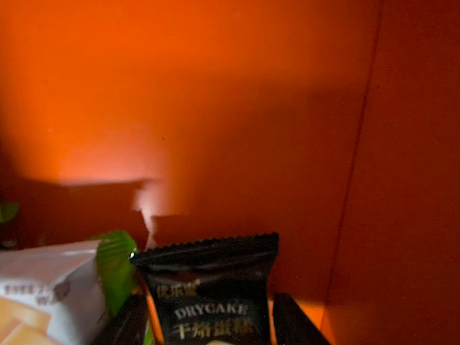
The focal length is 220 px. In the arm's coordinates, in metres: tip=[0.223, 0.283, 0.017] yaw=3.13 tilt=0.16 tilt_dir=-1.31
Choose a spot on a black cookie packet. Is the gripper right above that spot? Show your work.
Black cookie packet: at (212, 312)
Where the gripper would land: (208, 305)
Error right in the picture ≈ 0.002 m
Error up in the picture ≈ 0.004 m
Picture right, in the arm's axes = (cos(yaw), sin(yaw)) = (cos(3.13), sin(3.13)) = (-1.000, 0.012)
Picture up, in the arm's axes = (-sin(yaw), cos(yaw)) = (-0.012, -1.000)
Move = error right · picture right + error up · picture up = 0.002 · (-1.000, 0.012) + 0.004 · (-0.012, -1.000) = (-0.002, -0.004) m
Target = tip + move = (0.223, 0.283) + (-0.002, -0.004) = (0.221, 0.279) m
Length of the move = √((-0.002)² + (-0.004)²) = 0.004 m
Lined up (within 0.02 m)? 0.004 < 0.02, so yes
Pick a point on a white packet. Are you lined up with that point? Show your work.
White packet: at (13, 312)
Where the gripper would land: (208, 305)
Error right in the picture ≈ -0.054 m
Error up in the picture ≈ 0.024 m, after correcting for the viewing angle (in raw pixels, the point is below the landing spot)
Picture right, in the arm's axes = (cos(yaw), sin(yaw)) = (cos(3.13), sin(3.13)) = (-1.000, 0.012)
Picture up, in the arm's axes = (-sin(yaw), cos(yaw)) = (-0.012, -1.000)
Move = error right · picture right + error up · picture up = -0.054 · (-1.000, 0.012) + 0.024 · (-0.012, -1.000) = (0.054, -0.025) m
Target = tip + move = (0.223, 0.283) + (0.054, -0.025) = (0.277, 0.258) m
Length of the move = √(0.054² + (-0.025)²) = 0.060 m
Lined up (within 0.02 m)? 0.060 ≥ 0.02, so no
